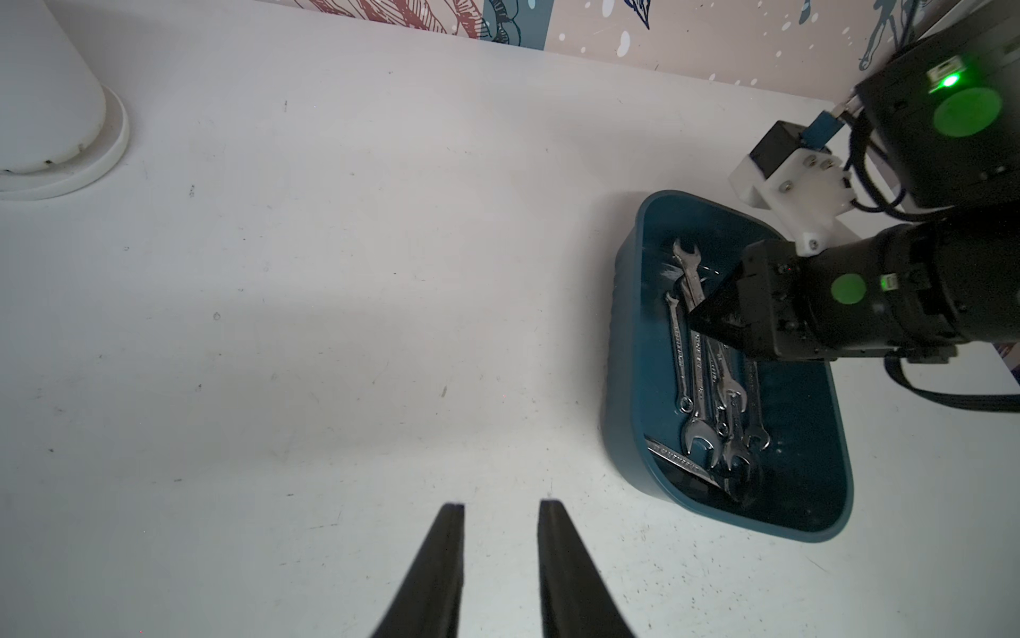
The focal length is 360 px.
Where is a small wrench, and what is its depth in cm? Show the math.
Location: (685, 404)
Opposite edges: (672, 295), (686, 413)
Apparent span = sqrt((686 - 672)^2 + (413 - 295)^2) = 119 px
True span ≈ 10.3 cm
Distance from the camera = focal length * true span / apparent span = 360 * 10.3 / 119 = 31.2 cm
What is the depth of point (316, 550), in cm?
21.4
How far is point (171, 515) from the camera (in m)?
0.20
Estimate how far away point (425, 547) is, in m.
0.08
